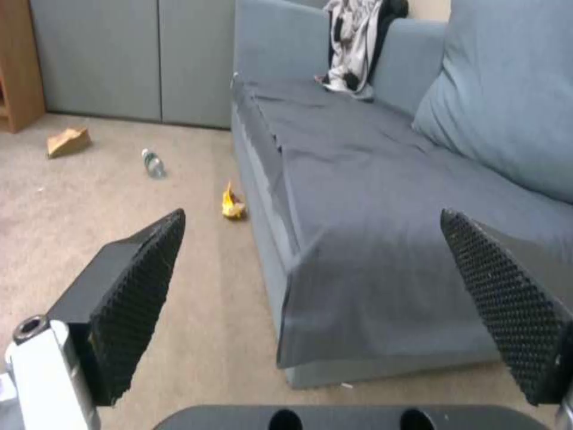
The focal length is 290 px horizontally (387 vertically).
Taking depth into account, the point at [350, 159] and the point at [424, 124] are 49cm apart.
Looking through the camera, the point at [371, 209] is about 48cm away.
Judging by eye, the point at [489, 157] is 78cm from the camera.
The distance of the point at [287, 185] from the point at [489, 157] is about 62cm.
